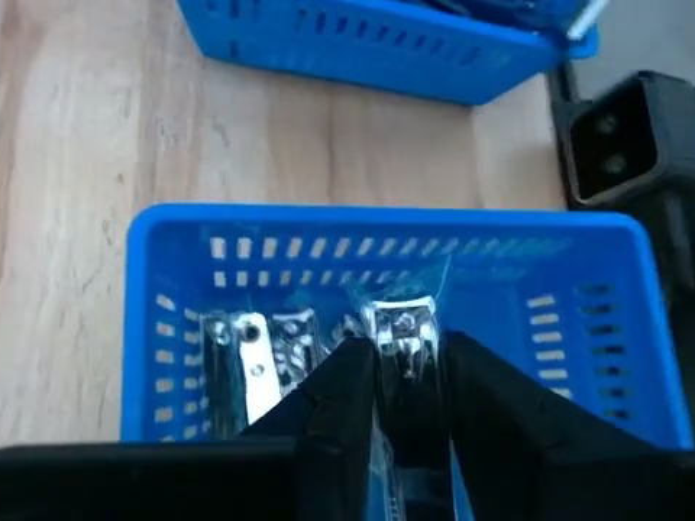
After a 20 cm push forward along its pointing axis, is the end effector still shy of the dark box at pixel [621, 133]?
(A) No
(B) Yes
(A) No
What translation, sideways and vertical only, points the jaws at the dark box at pixel [621, 133]?
(A) left by 9.4 cm and down by 4.1 cm
(B) right by 9.4 cm and down by 4.1 cm
(C) left by 9.4 cm and up by 4.1 cm
(D) right by 9.4 cm and up by 4.1 cm
(D) right by 9.4 cm and up by 4.1 cm
